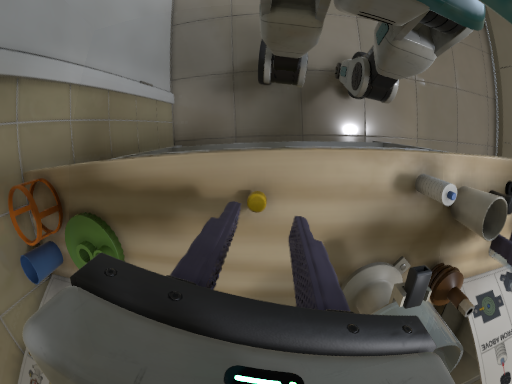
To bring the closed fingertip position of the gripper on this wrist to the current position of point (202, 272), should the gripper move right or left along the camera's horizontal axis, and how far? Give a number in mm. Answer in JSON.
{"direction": "left", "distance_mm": 31}

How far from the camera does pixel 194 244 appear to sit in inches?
4.70

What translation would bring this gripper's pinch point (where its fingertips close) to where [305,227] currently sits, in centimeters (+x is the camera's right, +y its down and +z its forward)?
(3.0, 0.1, -2.8)

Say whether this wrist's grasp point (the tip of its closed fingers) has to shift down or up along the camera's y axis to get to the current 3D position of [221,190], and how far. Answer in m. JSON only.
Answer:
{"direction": "up", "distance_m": 0.028}

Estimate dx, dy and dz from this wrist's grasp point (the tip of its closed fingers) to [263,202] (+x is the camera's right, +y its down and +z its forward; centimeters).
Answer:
(0.0, -1.5, 4.4)

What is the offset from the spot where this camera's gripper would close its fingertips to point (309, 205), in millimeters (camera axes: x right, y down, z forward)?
(55, -10, 68)

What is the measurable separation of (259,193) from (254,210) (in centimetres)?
1.9

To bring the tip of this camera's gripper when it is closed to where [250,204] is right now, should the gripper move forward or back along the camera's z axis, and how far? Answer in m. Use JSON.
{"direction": "forward", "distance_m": 0.045}

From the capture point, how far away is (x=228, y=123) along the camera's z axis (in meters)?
1.05

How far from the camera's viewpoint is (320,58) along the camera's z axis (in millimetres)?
946

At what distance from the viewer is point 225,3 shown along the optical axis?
900mm

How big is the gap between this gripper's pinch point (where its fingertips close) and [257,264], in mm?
115

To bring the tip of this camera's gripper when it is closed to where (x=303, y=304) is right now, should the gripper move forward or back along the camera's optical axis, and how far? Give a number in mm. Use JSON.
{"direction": "back", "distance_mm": 98}

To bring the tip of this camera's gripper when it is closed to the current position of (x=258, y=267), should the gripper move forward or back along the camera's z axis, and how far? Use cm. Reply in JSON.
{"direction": "forward", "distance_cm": 9.3}

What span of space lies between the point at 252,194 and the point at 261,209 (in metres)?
0.02

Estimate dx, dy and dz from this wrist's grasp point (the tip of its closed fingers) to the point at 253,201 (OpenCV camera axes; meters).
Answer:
(-0.011, -0.016, 0.044)

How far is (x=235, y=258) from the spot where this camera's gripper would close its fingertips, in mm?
115

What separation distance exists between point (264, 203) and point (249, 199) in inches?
0.64

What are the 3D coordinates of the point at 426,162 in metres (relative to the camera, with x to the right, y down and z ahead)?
(0.218, -0.038, 0.250)

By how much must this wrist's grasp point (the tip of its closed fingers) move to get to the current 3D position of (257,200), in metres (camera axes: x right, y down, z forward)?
(-0.007, -0.017, 0.044)
